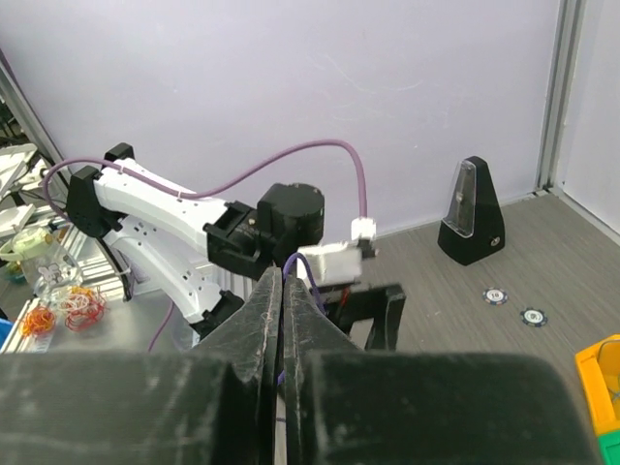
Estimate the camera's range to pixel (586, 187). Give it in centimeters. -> Depth: 90.2 cm.
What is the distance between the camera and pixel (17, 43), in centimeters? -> Roughly 68.8 cm.
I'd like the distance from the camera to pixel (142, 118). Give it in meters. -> About 0.796 m from the camera.
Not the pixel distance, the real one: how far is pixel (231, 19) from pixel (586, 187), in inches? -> About 31.1 in apart.
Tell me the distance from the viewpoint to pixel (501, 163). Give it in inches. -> Somewhere near 38.7 in.
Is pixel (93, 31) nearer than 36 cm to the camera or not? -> no
